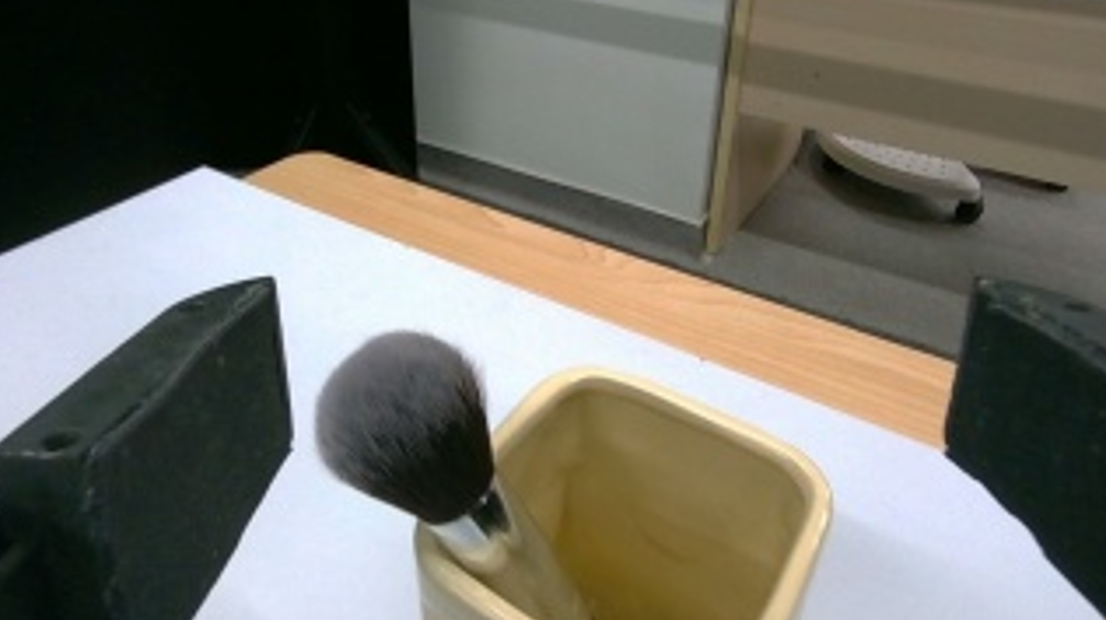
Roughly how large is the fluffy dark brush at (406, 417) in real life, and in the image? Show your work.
Actual size ≈ 3.6 cm
Edge pixels: (329, 382), (491, 457)
Size in pixels = sqrt((491 - 329)^2 + (457 - 382)^2) = 179 px
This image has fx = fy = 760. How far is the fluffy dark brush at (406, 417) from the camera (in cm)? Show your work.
Distance from the camera = focal length * actual size / size in pixels = 760 * 3.6 / 179 = 15.3 cm
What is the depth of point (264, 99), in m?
1.558
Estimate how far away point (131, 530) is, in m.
0.063
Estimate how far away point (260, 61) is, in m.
1.523
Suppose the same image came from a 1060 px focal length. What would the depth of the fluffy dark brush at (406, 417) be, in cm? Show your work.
Distance from the camera = focal length * actual size / size in pixels = 1060 * 3.6 / 179 = 21.3 cm
